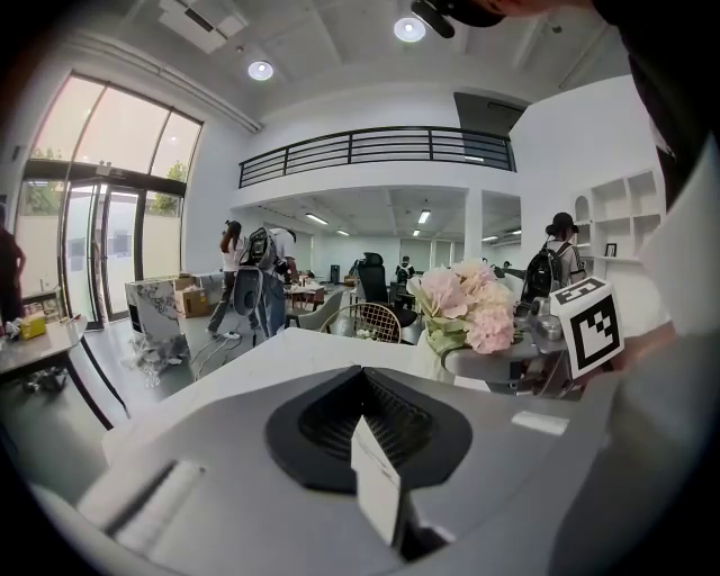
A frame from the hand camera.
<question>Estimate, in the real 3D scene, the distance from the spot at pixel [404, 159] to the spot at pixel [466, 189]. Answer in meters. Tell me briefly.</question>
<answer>Around 1.26 m.</answer>
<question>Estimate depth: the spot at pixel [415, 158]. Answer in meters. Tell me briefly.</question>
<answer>Roughly 2.63 m from the viewpoint.</answer>
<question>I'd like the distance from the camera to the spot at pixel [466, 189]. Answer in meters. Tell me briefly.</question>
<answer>The camera is 2.36 m from the spot at pixel [466, 189].</answer>
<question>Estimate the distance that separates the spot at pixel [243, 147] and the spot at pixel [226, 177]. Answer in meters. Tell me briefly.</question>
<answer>Just about 1.08 m.</answer>
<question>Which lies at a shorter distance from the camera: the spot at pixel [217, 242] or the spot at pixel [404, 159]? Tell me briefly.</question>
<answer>Looks like the spot at pixel [404, 159].</answer>
